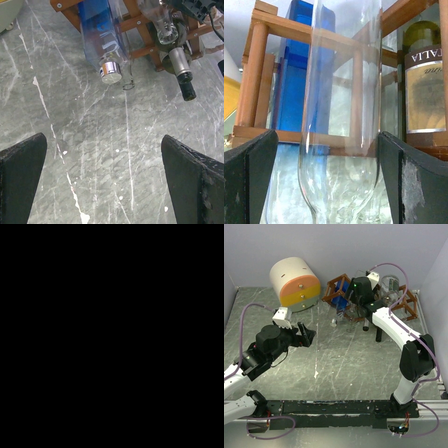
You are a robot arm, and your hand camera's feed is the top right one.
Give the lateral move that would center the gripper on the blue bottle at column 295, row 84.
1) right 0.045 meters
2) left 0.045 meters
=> 2
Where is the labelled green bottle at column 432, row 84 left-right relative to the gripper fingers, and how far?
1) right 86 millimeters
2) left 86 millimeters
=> 1
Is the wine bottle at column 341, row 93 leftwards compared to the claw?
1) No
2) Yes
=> 1
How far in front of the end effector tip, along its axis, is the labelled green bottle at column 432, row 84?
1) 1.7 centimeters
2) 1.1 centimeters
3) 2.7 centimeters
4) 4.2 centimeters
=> 4
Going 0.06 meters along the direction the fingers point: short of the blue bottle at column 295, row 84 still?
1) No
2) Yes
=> 2
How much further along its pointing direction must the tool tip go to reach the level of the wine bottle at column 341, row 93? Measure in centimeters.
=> 2.1 centimeters.
